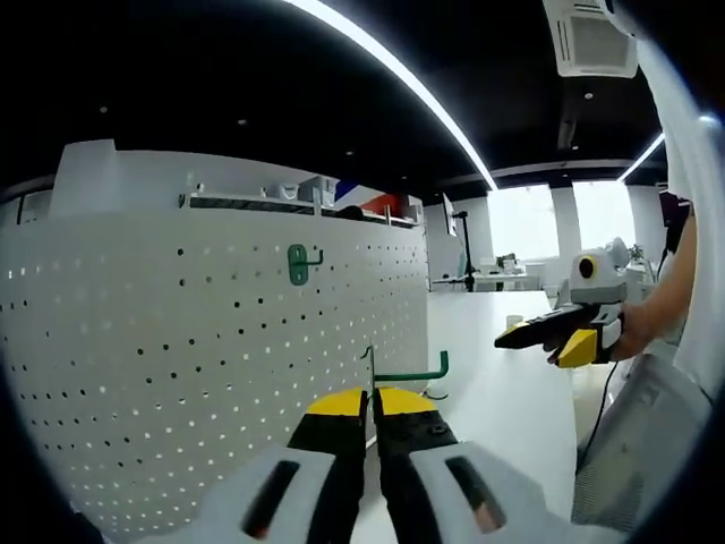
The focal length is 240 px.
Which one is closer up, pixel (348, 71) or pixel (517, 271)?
pixel (348, 71)
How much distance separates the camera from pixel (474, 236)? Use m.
5.21
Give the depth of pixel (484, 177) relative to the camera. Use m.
4.06
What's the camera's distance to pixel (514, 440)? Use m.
0.28
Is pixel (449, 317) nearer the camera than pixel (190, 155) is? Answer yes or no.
Yes
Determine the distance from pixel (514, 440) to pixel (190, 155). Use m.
3.19
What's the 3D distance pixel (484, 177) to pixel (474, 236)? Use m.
1.55
